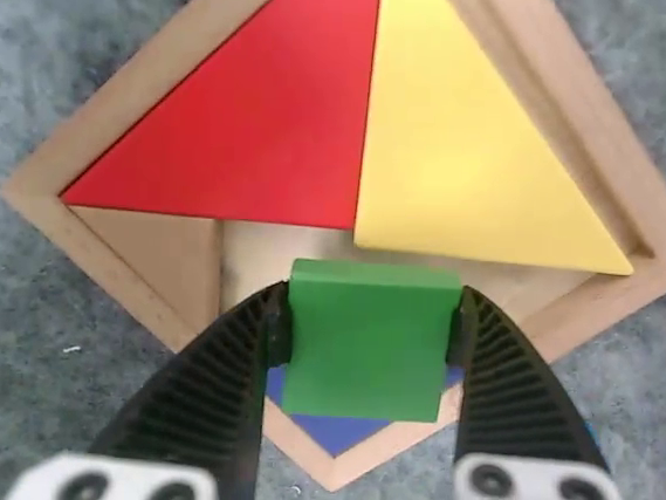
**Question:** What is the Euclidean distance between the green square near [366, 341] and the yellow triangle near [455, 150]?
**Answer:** About 4.7cm apart.

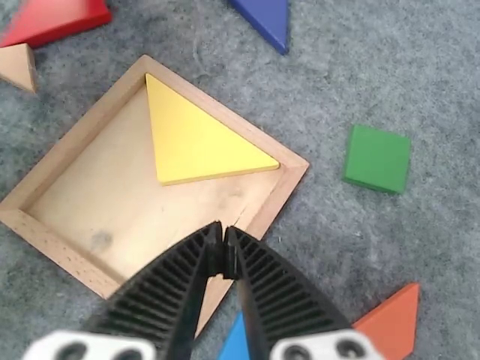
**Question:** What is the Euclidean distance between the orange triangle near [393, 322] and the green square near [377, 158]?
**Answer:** About 9.1cm apart.

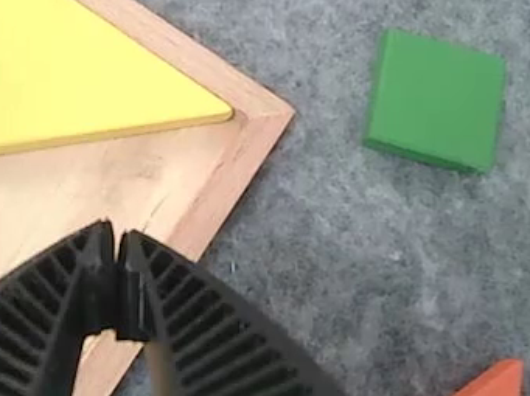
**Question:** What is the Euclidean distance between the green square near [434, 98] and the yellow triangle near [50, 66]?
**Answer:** About 10.9cm apart.

